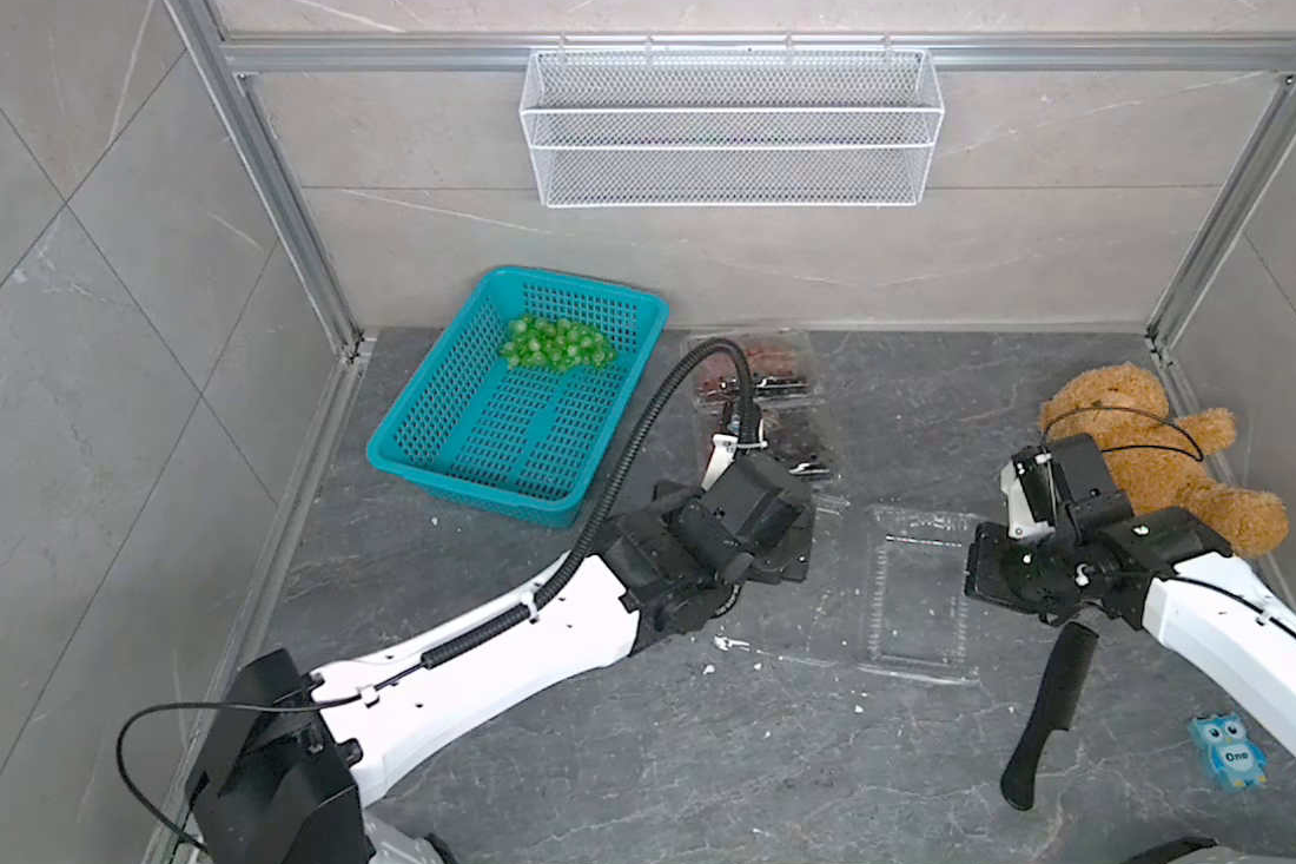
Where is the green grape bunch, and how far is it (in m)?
(550, 342), 1.155 m
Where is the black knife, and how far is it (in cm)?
(1017, 784), 83.8 cm
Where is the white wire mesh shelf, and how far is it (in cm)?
(590, 140), 95.5 cm
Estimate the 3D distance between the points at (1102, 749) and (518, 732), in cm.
59.1
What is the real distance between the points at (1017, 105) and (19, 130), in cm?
96.7
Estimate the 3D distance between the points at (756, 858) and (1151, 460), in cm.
61.5
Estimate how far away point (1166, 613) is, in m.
0.559
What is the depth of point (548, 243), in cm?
115.1
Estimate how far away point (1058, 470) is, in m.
0.658
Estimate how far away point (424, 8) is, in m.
0.907
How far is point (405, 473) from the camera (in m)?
0.953
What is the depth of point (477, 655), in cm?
47.2
